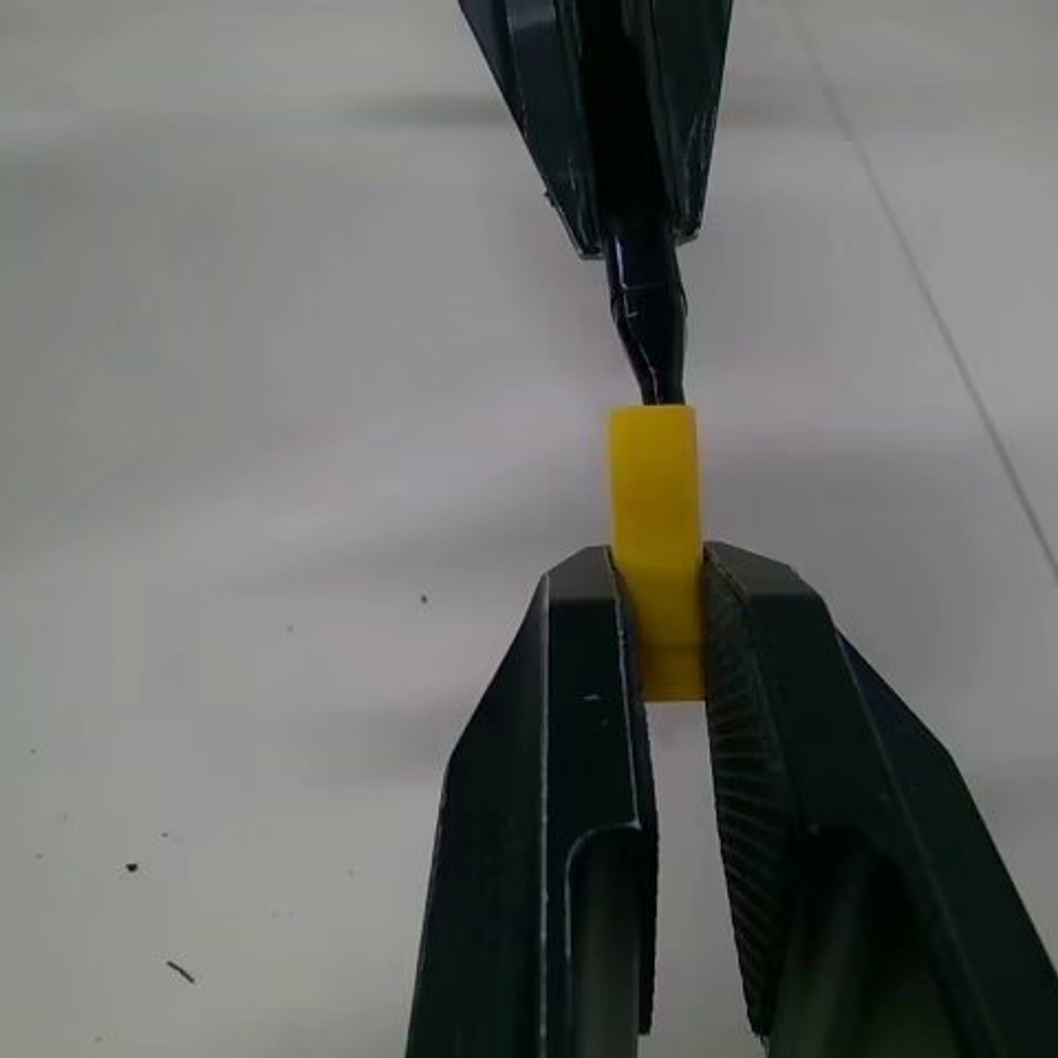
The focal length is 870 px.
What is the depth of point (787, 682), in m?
0.07
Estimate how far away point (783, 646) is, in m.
0.07
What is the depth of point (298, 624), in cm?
18.6
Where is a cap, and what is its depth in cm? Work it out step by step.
Location: (653, 516)
Edge pixels: (653, 407), (662, 702)
Size in pixels = √((662 − 653)² + (702 − 407)²) = 295 px
True size ≈ 3.2 cm
Distance from the camera = focal length × true size ÷ size in pixels = 870 × 3.2 ÷ 295 = 9.4 cm
